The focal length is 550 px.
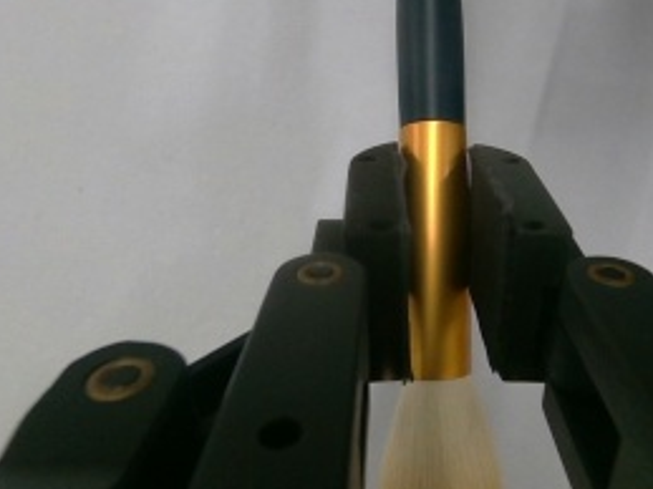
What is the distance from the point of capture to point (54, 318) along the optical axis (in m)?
0.168

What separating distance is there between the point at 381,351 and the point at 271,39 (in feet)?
0.395

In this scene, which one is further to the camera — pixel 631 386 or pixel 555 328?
pixel 555 328

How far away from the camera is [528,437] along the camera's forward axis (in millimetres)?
164

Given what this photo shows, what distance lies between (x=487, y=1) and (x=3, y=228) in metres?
0.163

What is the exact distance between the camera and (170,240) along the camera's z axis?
169mm

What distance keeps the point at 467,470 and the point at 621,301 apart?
0.047m

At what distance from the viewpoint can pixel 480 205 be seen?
0.098m

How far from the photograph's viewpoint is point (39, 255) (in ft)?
0.557

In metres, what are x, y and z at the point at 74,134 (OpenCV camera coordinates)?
(-0.073, -0.032, 0.172)

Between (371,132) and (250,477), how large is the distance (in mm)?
135

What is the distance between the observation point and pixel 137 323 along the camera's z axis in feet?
0.551

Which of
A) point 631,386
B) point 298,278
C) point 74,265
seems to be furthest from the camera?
point 74,265

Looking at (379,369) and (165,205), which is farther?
(165,205)

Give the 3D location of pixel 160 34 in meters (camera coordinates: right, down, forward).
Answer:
(-0.050, -0.064, 0.174)

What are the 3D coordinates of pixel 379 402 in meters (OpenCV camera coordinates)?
(0.016, 0.048, 0.165)

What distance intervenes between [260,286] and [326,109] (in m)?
0.058

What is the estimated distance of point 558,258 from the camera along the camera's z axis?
0.079 metres

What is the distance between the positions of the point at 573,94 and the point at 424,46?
0.312ft

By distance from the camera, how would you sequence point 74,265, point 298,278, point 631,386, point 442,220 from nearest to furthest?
1. point 631,386
2. point 298,278
3. point 442,220
4. point 74,265

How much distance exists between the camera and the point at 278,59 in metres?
0.173

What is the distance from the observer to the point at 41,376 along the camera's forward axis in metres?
0.167

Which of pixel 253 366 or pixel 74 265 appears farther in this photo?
pixel 74 265
